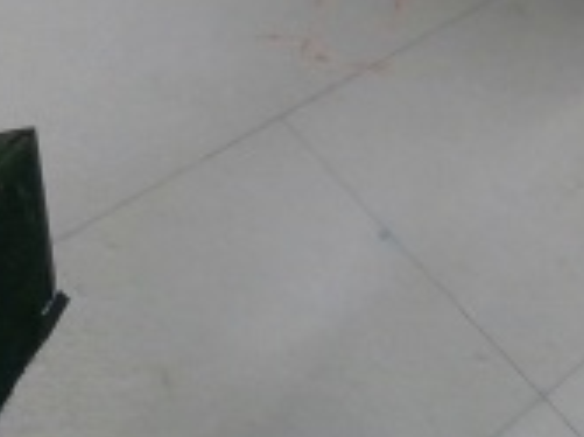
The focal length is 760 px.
the spot at (547, 33) z-depth	8.5 inches
the spot at (393, 361) z-depth	6.3 inches
the spot at (561, 344) z-depth	6.4 inches
the spot at (400, 1) z-depth	8.7 inches
